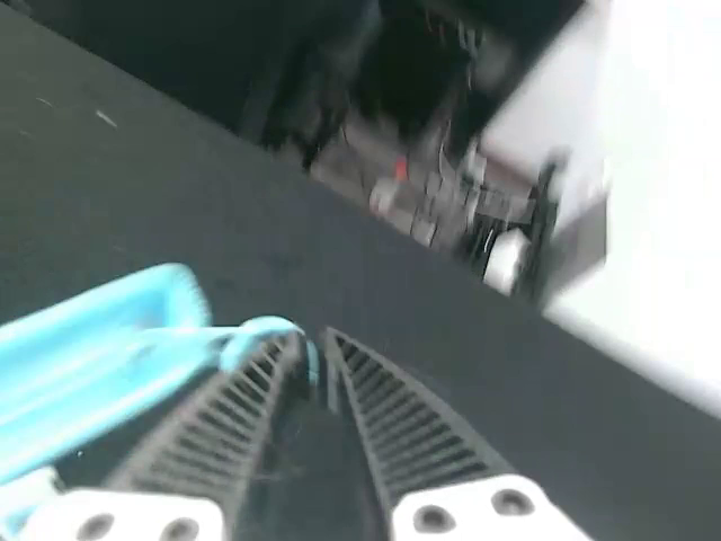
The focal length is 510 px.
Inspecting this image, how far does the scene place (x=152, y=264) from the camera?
33.6 centimetres

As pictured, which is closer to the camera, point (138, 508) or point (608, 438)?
point (138, 508)

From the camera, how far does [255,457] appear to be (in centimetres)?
9.0

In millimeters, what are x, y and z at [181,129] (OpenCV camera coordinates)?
(-152, -114, 411)

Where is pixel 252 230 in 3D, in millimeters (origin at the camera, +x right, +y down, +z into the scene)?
(-87, -30, 379)

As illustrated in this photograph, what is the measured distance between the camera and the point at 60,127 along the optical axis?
14.66 inches

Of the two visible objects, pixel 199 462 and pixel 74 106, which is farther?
pixel 74 106

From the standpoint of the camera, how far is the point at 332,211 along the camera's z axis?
1.368 feet

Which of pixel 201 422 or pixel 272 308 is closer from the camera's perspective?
pixel 201 422

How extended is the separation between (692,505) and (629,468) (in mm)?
57

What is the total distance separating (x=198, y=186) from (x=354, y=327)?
0.523ft

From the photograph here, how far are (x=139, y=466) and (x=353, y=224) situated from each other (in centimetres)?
33.9

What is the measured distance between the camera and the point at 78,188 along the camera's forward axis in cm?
34.9

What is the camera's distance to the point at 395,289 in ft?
1.293

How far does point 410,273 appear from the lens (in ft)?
1.340

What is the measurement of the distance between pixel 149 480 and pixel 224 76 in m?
0.587

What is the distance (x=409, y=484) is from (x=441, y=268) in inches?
13.57

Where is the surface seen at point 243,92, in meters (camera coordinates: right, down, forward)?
(-0.151, -0.213, 0.609)

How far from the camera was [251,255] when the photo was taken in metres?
0.366

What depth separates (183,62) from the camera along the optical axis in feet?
1.908
